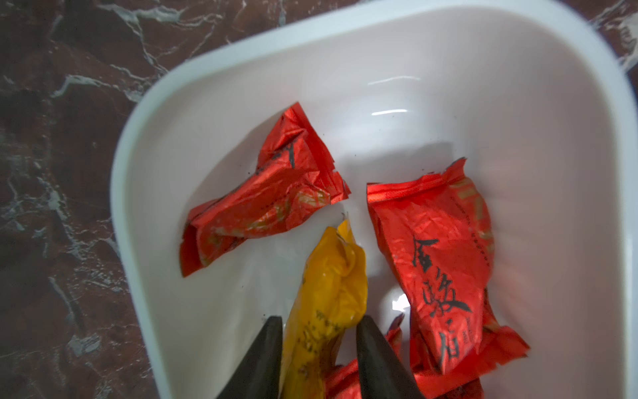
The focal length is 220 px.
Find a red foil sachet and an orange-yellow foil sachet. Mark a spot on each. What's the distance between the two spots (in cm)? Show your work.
Red foil sachet: at (295, 183), depth ~ 11.6 cm
Orange-yellow foil sachet: at (329, 308), depth ~ 8.6 cm
Gap across the image ~ 5.0 cm
Depth gap = 11.6 - 8.6 = 3.0 cm
Straight-line distance = sqrt(gap across the image**2 + depth gap**2) = sqrt(5.0**2 + 3.0**2) = 5.8 cm
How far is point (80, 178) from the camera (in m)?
0.158
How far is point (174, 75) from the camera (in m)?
0.072
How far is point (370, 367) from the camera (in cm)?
7.3
